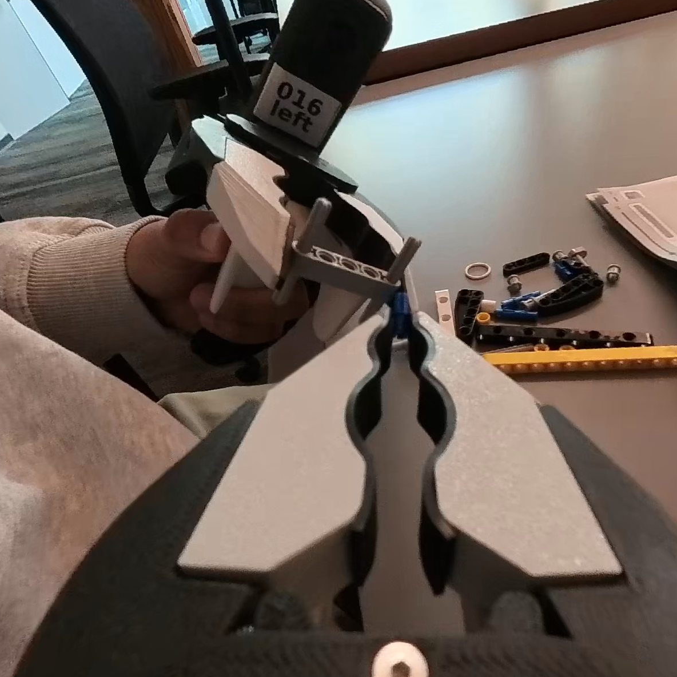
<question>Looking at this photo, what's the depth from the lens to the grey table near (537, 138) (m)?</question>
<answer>About 0.409 m.</answer>
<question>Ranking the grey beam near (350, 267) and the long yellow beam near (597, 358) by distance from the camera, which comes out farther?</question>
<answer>That's the long yellow beam.</answer>
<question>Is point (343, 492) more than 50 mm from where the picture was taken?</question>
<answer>Yes</answer>
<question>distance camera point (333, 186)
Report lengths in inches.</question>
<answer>It's 9.2 in away.</answer>
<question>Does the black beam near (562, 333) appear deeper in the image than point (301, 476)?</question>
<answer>Yes</answer>
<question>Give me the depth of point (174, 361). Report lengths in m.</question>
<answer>Somewhere near 1.337 m.</answer>
